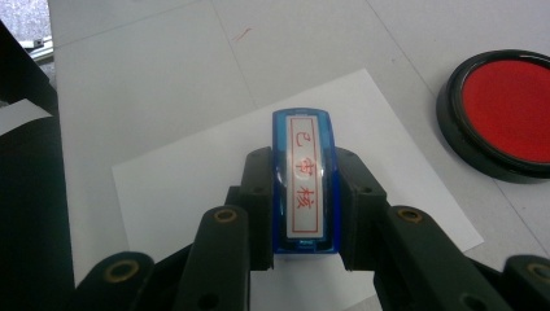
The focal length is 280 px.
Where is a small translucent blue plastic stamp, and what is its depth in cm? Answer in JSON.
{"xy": [306, 193], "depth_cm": 7.6}
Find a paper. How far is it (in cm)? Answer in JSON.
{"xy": [174, 182], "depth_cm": 14.3}
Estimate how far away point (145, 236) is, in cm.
13.4
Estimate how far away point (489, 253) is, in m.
0.12
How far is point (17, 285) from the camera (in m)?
0.13
